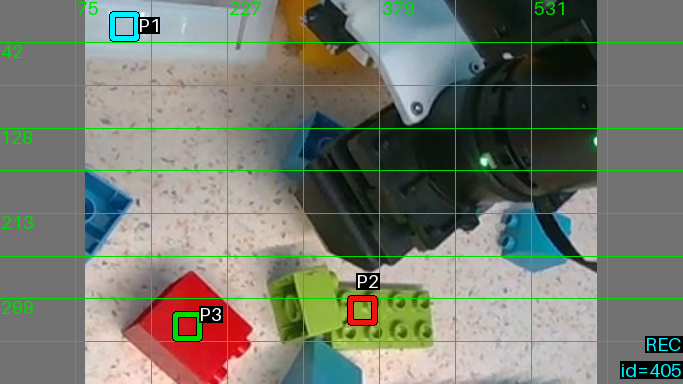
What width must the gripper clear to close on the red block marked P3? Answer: The width of the red block marked P3 is 4.2 cm.
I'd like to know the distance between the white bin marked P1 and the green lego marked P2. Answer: The segment joining the white bin marked P1 and the green lego marked P2 has a length of 18.1 cm.
